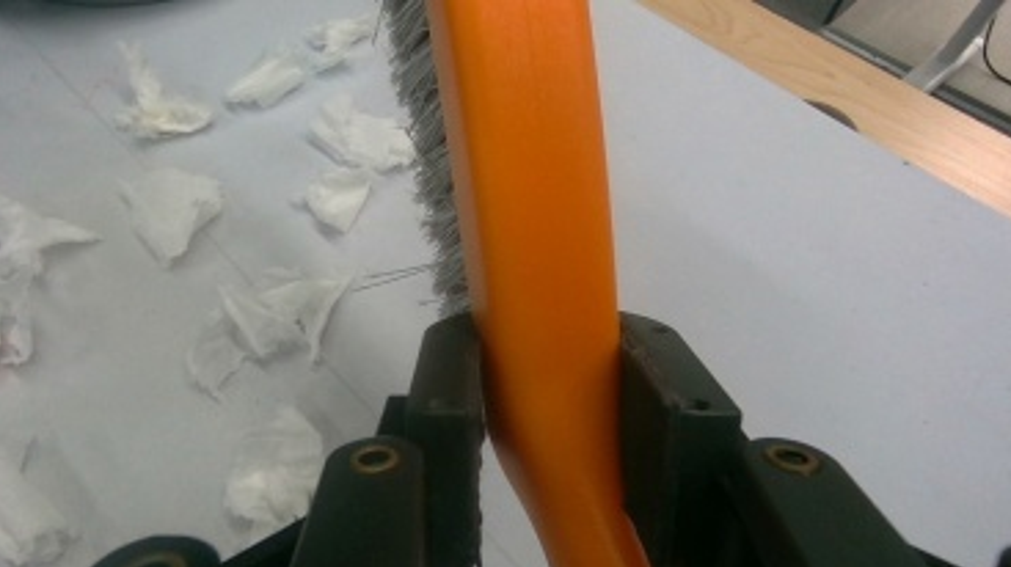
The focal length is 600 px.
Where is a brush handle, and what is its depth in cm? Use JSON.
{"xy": [530, 235], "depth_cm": 8.8}
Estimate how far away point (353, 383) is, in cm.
23.6
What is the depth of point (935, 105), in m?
0.371
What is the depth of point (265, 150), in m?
0.299
